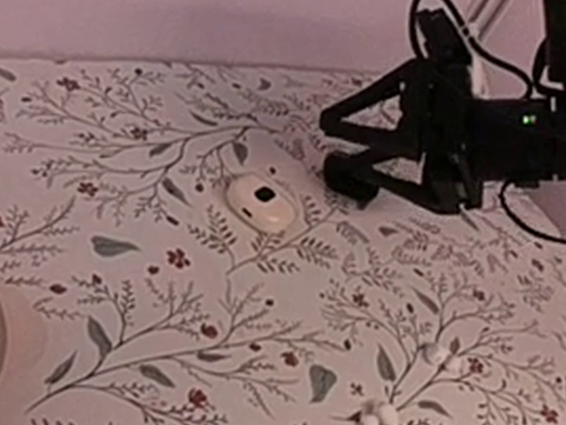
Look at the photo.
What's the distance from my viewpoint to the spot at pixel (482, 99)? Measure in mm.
Depth: 469 millimetres.
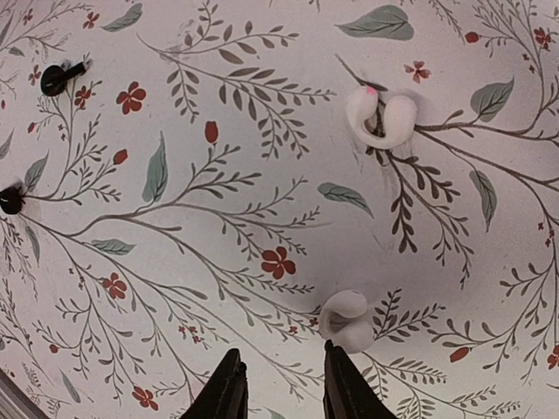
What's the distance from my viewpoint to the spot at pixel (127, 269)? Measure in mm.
Depth: 133 millimetres.
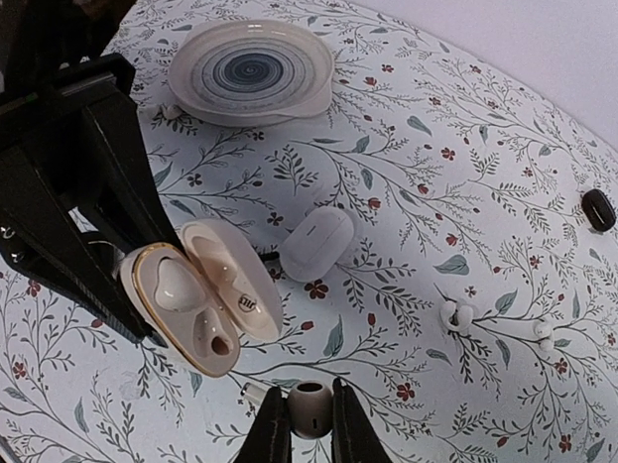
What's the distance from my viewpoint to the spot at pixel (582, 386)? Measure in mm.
Depth: 227 millimetres.
